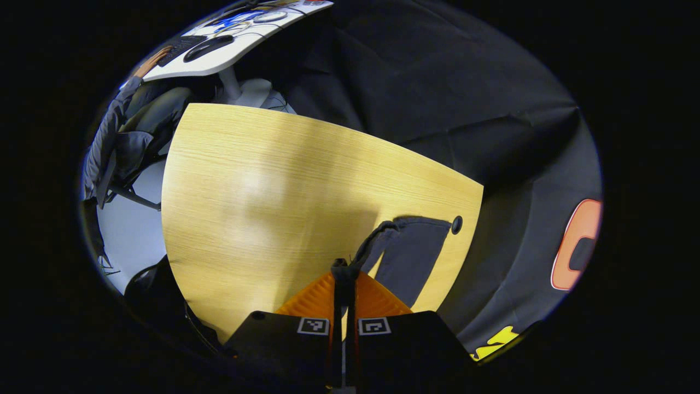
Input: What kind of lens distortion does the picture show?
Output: Strong fisheye curvature with black borders
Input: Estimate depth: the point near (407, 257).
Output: ~34.5 cm
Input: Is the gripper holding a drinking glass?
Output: No, there is no drinking glass in the gripper.
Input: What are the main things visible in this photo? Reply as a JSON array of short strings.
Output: ["wooden table", "dark cloth", "gripper with orange fingers", "square black-and-white markers", "black sheet or backdrop", "white desk", "person at the edge"]
